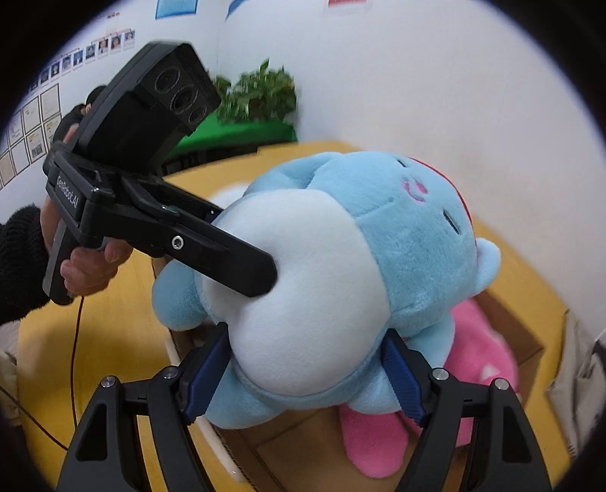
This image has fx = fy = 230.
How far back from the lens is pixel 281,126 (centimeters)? 110.3 cm
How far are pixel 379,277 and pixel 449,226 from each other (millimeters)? 48 mm
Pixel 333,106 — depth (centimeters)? 83.6 cm
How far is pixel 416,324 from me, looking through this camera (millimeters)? 111 mm
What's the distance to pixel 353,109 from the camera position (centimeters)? 77.2 cm
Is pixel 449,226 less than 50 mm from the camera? no
